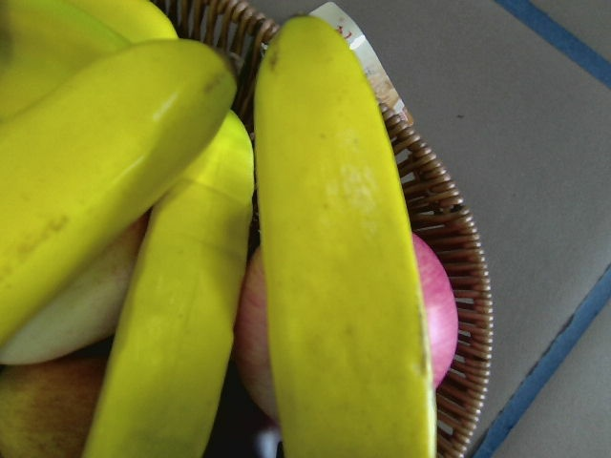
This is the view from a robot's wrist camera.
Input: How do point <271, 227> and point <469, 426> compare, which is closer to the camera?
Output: point <271, 227>
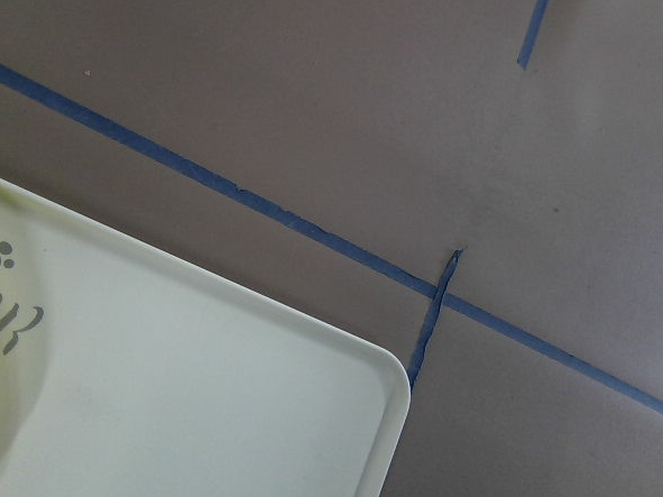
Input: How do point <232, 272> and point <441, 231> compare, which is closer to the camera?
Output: point <232, 272>
